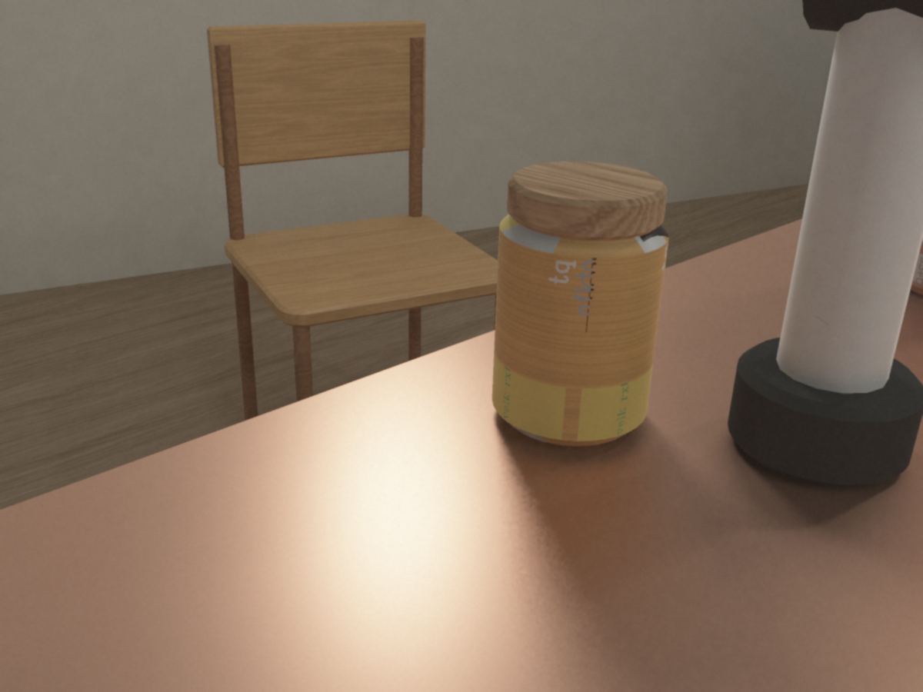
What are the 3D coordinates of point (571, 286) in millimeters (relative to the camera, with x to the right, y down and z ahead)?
(41, -22, 348)

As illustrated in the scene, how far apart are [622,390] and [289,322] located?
1.205m

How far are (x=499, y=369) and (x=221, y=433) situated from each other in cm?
11.6

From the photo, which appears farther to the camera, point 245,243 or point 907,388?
point 245,243

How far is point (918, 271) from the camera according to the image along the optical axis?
53.9 cm

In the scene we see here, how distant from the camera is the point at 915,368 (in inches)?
18.00

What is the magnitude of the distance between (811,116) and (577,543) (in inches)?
157.92

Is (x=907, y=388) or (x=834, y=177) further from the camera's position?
(x=907, y=388)

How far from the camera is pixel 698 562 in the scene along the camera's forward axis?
1.040 feet

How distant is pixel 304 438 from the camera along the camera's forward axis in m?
0.383

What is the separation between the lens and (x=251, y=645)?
0.277 meters

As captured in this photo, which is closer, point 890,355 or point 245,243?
point 890,355

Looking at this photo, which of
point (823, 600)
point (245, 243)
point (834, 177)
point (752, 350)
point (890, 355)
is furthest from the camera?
point (245, 243)

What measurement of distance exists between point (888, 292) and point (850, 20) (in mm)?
96

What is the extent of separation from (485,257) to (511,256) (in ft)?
4.641

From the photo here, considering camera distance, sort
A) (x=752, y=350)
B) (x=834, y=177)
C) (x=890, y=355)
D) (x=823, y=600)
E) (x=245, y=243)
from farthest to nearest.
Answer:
(x=245, y=243)
(x=752, y=350)
(x=890, y=355)
(x=834, y=177)
(x=823, y=600)

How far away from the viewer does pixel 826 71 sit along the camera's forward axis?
12.714 feet

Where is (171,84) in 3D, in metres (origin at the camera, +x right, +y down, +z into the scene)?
(-0.837, -0.753, 2.722)

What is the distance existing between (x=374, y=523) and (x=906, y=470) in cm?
21.0

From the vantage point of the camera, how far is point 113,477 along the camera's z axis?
0.355m

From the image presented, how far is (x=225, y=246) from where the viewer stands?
5.913ft

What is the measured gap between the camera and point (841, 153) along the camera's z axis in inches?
12.86

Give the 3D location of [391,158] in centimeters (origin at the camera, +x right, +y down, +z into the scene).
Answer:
(-23.3, -62.3, 313.0)
